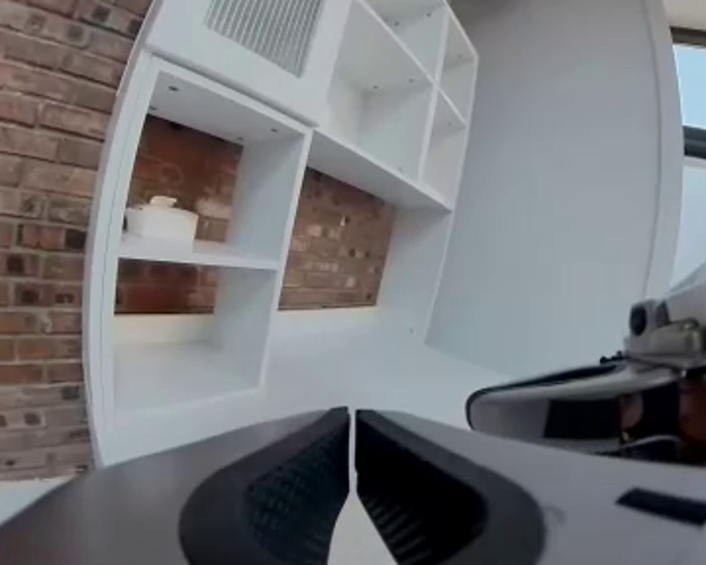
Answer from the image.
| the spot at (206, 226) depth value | 69.1 cm |
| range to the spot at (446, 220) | 105.9 cm |
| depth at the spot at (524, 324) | 109.6 cm |
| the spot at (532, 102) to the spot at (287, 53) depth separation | 67.0 cm |
